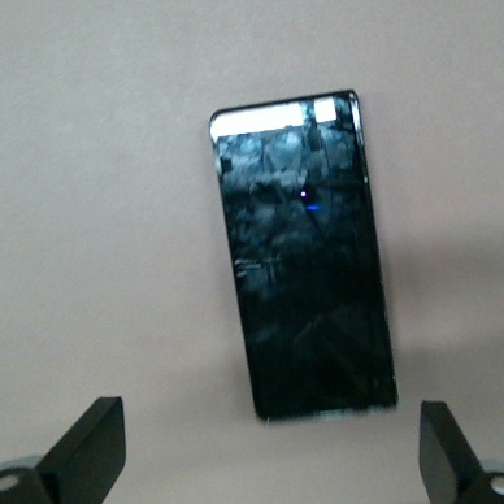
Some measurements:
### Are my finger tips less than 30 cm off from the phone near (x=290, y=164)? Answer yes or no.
yes

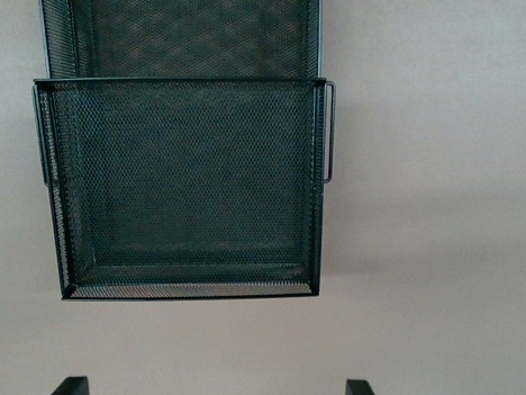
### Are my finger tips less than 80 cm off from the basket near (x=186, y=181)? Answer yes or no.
yes

